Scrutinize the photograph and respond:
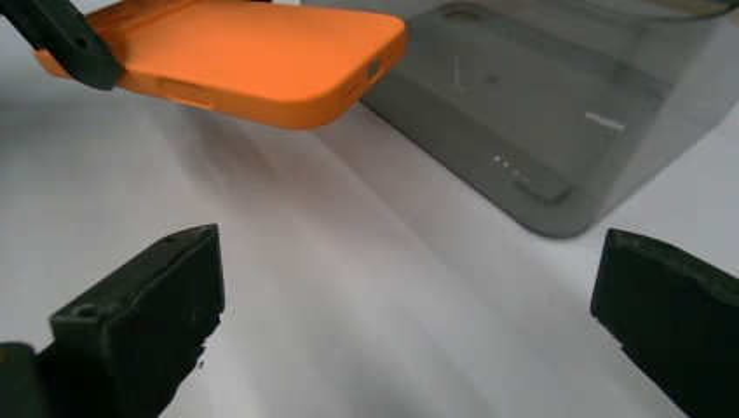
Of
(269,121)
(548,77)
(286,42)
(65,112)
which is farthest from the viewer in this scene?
(65,112)

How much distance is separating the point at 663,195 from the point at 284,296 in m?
0.185

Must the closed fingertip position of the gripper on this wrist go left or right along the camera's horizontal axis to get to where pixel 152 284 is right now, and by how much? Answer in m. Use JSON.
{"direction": "left", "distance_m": 0.042}

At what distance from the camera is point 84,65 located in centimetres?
12.6

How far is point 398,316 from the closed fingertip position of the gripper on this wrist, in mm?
55

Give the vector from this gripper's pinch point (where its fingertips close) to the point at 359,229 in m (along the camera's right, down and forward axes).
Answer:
(-0.013, 0.003, 0.071)

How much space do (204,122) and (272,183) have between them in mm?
84

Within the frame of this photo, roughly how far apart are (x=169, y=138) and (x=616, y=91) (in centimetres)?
28.6

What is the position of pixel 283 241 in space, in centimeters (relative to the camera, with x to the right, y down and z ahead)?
(-4.1, 1.6, 18.2)

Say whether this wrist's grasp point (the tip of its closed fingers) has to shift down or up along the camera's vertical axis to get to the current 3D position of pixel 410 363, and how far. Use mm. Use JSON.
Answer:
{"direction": "down", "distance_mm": 51}

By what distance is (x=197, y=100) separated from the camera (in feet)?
0.405

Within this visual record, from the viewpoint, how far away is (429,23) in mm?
316

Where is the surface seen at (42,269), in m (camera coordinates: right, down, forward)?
(-0.160, 0.030, 0.184)

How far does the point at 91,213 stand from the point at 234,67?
14.2 cm

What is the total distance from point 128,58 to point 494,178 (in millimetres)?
167

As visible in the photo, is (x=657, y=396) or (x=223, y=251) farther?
(x=223, y=251)

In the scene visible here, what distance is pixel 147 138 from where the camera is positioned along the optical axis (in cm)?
24.5

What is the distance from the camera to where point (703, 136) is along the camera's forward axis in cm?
20.6

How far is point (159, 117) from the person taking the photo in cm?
26.0

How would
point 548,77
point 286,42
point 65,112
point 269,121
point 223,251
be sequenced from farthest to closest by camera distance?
point 65,112, point 548,77, point 223,251, point 286,42, point 269,121

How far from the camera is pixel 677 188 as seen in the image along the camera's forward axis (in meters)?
0.185

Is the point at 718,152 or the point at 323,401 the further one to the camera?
the point at 718,152

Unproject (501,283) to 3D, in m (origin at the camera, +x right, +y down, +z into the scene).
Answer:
(0.055, 0.031, 0.159)

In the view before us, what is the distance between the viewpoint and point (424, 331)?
14.8 cm

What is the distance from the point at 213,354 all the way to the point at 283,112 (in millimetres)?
100

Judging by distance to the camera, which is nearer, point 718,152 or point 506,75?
point 718,152

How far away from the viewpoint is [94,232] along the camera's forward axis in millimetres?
196
